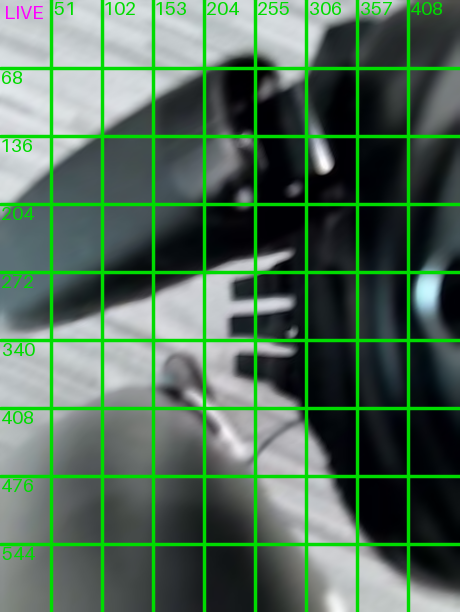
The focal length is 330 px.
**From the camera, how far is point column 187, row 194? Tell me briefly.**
About 6.4cm.

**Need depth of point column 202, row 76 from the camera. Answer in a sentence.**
Point column 202, row 76 sits about 6.3cm away.

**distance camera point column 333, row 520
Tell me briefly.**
Depth: 57.5cm.

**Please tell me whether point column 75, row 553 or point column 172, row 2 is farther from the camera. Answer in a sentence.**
Point column 172, row 2 is more distant.

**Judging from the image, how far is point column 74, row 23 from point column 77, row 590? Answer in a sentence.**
I'd say 86.1cm.

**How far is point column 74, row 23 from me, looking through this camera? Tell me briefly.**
63.8cm or so.

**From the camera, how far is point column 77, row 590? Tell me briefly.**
Maybe 8.8cm.

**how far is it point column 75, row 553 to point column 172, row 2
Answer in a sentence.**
It comes to 84.1cm.

